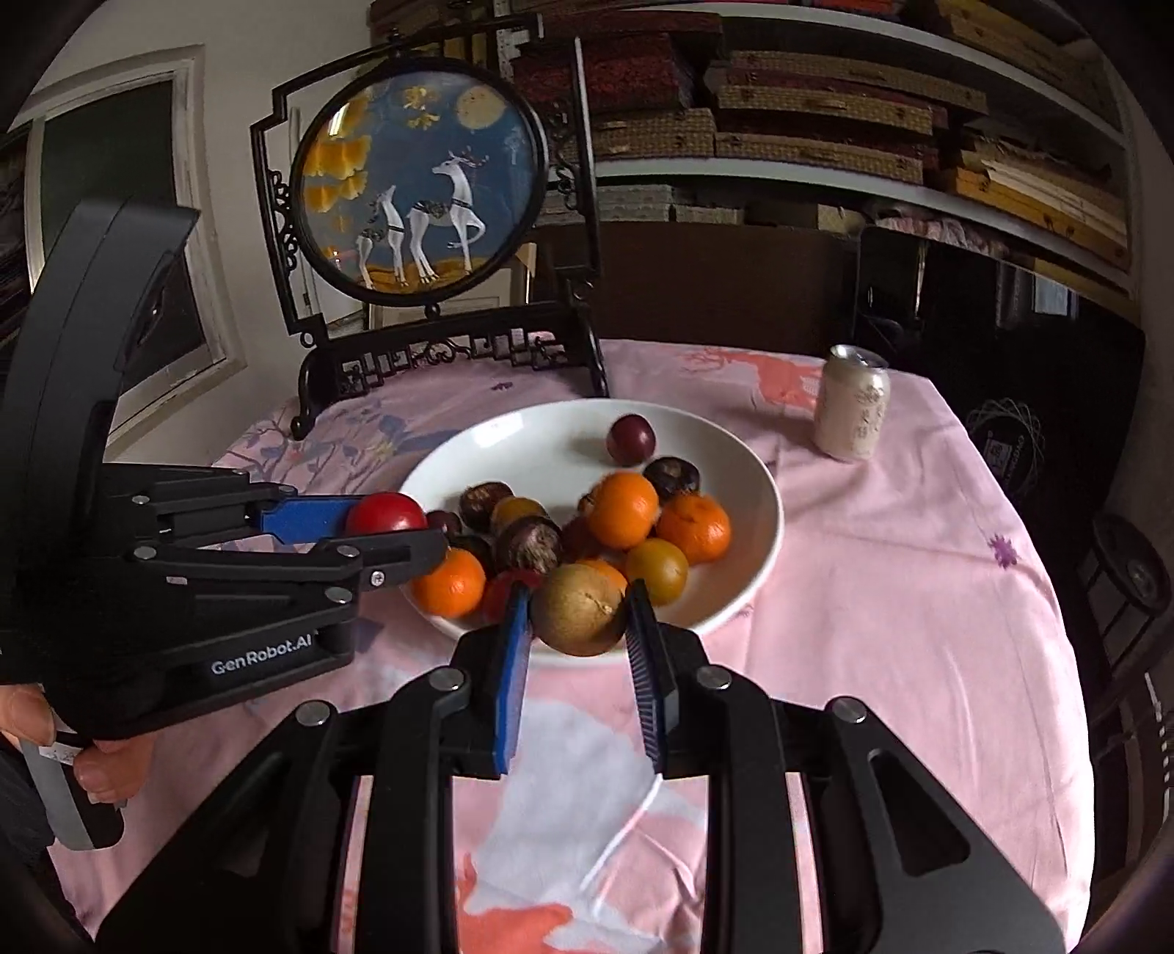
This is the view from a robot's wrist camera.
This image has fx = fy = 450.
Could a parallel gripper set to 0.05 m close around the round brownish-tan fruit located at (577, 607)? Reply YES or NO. YES
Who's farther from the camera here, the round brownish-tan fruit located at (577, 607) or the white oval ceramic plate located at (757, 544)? white oval ceramic plate
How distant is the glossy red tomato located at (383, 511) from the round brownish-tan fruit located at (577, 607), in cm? 8.7
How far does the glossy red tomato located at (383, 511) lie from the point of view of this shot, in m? 0.154
